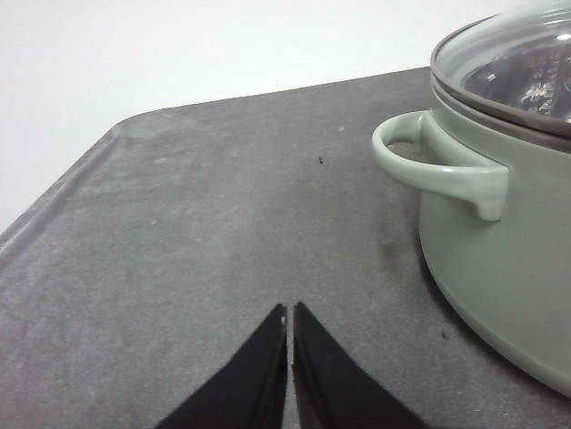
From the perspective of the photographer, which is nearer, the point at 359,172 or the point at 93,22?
the point at 359,172

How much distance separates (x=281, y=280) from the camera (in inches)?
12.50

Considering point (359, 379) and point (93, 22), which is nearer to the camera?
point (359, 379)

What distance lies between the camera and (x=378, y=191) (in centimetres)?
39.6

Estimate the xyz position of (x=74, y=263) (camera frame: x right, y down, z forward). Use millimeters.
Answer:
(-195, 45, 388)

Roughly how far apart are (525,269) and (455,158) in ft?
0.178

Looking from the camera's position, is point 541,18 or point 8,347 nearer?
point 541,18

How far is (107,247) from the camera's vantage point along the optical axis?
0.401 meters

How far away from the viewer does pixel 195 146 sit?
585 mm

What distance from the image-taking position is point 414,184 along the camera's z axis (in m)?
0.174

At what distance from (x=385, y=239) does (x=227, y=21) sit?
495 millimetres

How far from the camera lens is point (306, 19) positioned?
65.5cm

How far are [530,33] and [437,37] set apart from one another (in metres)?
0.437

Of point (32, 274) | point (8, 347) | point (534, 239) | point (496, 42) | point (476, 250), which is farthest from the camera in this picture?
point (32, 274)

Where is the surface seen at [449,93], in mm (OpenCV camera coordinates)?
(75, -55, 188)

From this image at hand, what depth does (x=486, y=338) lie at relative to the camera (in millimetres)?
213

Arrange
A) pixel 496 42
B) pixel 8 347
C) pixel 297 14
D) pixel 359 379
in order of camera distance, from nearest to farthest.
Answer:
1. pixel 359 379
2. pixel 496 42
3. pixel 8 347
4. pixel 297 14

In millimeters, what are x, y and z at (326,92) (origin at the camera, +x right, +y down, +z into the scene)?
(68, -200, 677)

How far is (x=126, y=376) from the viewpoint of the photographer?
0.269 m

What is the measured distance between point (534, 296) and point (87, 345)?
28.1 cm

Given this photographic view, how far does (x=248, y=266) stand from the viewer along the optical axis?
339 mm

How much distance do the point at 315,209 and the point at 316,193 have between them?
3.1 cm

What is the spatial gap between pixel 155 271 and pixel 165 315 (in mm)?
58
